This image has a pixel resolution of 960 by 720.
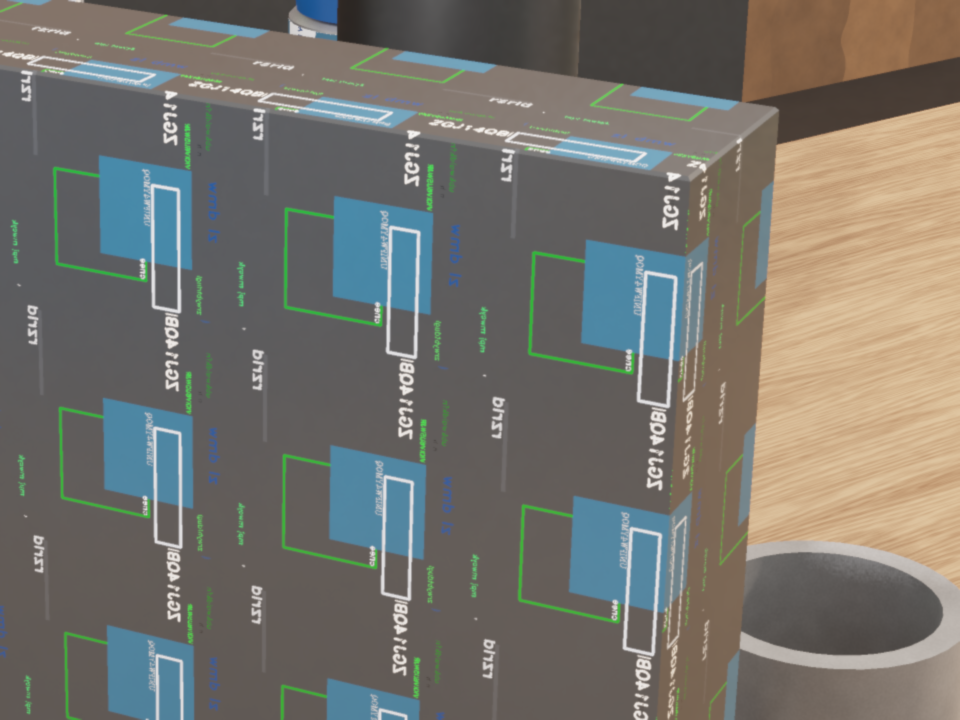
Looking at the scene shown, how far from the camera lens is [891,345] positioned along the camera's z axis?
4.267 feet

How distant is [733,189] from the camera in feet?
2.03

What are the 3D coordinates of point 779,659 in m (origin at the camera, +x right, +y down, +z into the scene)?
(0.094, 0.094, 0.908)

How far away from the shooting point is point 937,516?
44.46 inches

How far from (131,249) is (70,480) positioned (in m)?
0.06

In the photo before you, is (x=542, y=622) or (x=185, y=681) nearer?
(x=542, y=622)

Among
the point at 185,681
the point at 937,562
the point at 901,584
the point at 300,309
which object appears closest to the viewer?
the point at 300,309

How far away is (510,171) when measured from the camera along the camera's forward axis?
23.85 inches

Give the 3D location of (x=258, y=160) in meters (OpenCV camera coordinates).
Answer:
(-0.048, -0.044, 0.630)

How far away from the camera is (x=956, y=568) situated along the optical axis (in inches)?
42.75

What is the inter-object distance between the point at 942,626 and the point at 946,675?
0.060ft

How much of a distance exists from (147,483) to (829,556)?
14.58 inches

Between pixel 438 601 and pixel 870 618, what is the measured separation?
1.204 feet

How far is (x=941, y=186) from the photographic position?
4.986 feet

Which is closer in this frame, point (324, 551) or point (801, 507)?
point (324, 551)

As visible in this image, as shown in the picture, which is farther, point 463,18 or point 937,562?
point 937,562

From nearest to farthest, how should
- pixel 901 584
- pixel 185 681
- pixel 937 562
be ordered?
1. pixel 185 681
2. pixel 901 584
3. pixel 937 562

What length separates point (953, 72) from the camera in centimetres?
492.9

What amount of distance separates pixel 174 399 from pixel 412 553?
66 millimetres

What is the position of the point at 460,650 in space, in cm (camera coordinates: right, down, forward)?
(-0.4, 6.6, 65.1)

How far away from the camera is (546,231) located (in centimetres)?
60.7

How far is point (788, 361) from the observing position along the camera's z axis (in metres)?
1.28

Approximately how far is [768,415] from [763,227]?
1.905 ft
